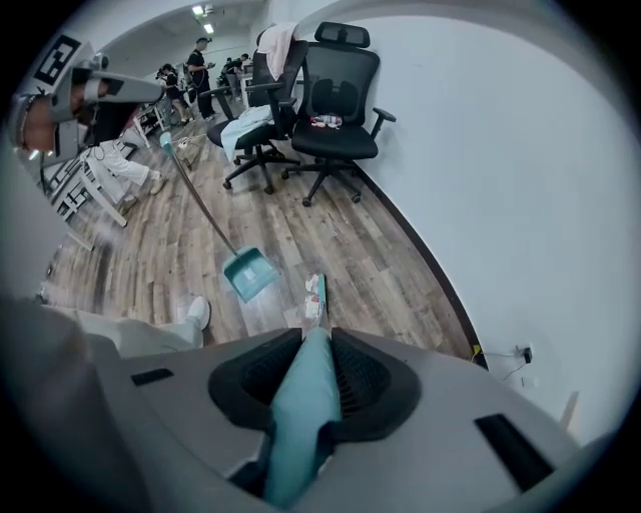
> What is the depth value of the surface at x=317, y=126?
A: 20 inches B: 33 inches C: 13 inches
B
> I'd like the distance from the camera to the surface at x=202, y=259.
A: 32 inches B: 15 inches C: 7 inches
A
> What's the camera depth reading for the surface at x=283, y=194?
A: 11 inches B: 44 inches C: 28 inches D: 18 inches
B
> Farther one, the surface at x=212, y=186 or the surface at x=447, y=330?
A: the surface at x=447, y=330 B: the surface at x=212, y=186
B
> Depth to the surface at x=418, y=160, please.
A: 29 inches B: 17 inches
A
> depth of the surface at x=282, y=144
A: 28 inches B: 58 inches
B
